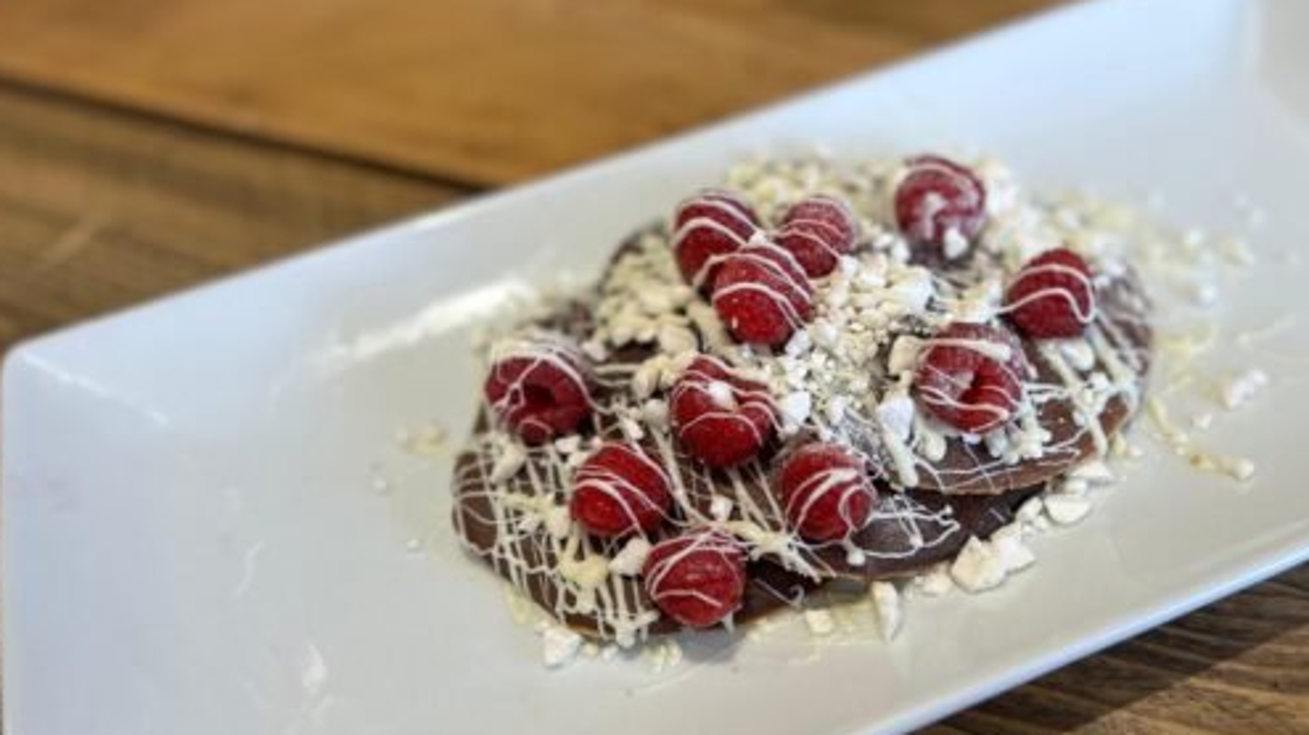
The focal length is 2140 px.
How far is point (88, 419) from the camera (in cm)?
46.5
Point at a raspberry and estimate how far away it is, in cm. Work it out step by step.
Pixel: (971, 376)
Opposite edges: (955, 323), (985, 429)
Size in the image = √((985 − 955)² + (429 − 323)²) = 110 px
Actual size ≈ 2.2 cm
Distance = focal length × actual size ÷ size in the image = 2140 × 2.2 ÷ 110 = 42.8 cm
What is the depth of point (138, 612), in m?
0.43
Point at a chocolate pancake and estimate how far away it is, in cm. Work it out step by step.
Pixel: (855, 419)
Opposite edges: (458, 498), (1146, 371)
Size in the image = √((1146 − 458)² + (498 − 371)²) = 700 px
Actual size ≈ 14.0 cm
Distance = focal length × actual size ÷ size in the image = 2140 × 14.0 ÷ 700 = 42.8 cm
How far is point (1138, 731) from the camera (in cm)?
39.7
